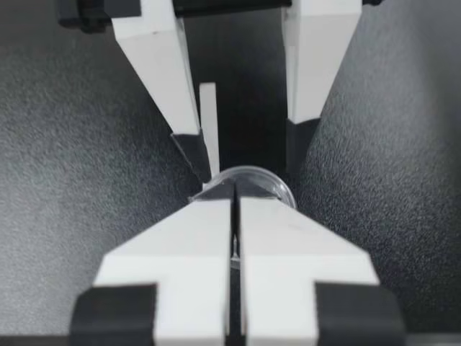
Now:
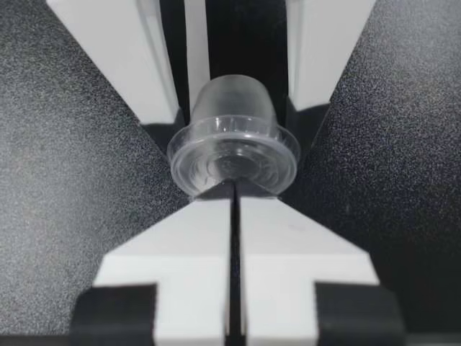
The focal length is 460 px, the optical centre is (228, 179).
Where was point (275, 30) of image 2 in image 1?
[270, 121]
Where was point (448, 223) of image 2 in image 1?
[406, 272]
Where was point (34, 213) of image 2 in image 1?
[77, 258]
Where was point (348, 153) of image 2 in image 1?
[327, 216]
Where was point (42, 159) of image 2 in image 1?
[86, 216]
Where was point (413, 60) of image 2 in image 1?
[376, 146]
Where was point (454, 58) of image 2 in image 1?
[407, 145]
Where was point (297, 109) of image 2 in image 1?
moved
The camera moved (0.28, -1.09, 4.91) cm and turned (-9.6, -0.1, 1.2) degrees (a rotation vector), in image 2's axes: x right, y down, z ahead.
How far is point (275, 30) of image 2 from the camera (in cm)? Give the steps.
Match in image 1: (270, 121)
Lens distortion: small
Corrected for the turn = (270, 121) rotated by (9.6, 0.1, -1.2) degrees = (270, 39)
Parallax in y = 39 − 30 = 9 px, too small to triangulate
Depth by eye ≈ 18.7 cm
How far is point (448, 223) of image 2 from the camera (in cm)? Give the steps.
Match in image 1: (406, 272)
Lens distortion: small
Corrected for the turn = (406, 272) rotated by (9.6, 0.1, -1.2) degrees = (405, 190)
Parallax in x = 405 − 448 = -43 px
Pixels from centre = 405 − 228 = 177 px
Depth = (focal length × move right − pixels from centre × move ahead) ÷ parallax = (460 × 0.28 − 177 × 4.91) ÷ (-43) = (128.8 − 869.07) ÷ (-43) = -740.27 ÷ (-43) = 17.2 cm
